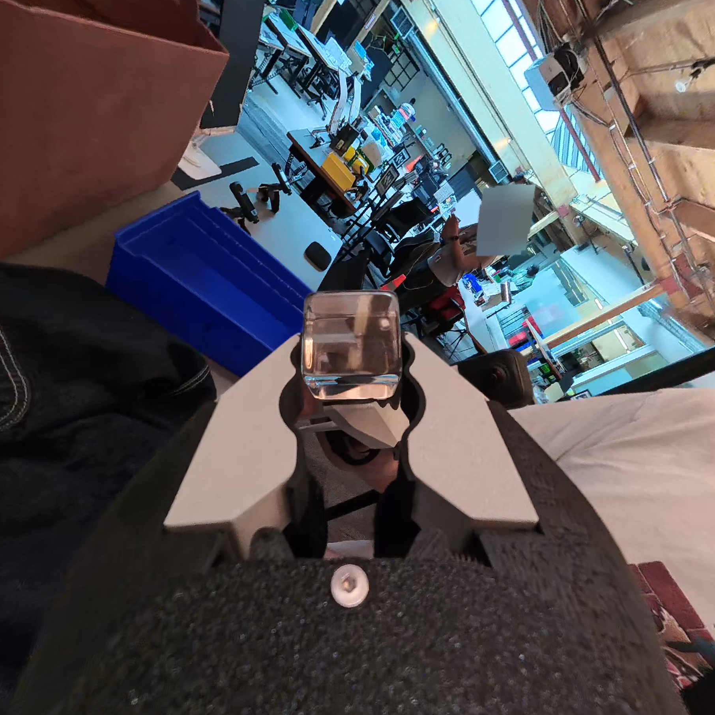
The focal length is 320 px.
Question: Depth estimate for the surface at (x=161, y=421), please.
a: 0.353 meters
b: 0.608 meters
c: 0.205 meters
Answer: a

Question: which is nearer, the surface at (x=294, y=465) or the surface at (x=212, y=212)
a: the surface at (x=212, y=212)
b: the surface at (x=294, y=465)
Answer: b

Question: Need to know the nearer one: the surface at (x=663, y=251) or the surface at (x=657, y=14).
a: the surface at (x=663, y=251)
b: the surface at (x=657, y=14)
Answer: b

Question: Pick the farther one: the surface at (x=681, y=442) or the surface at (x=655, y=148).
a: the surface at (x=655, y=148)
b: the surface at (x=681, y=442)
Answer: a

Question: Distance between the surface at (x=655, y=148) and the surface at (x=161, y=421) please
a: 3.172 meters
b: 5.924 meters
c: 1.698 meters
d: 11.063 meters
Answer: b

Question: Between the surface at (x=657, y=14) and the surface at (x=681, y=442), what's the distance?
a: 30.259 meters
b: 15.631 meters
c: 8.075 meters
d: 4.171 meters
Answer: d

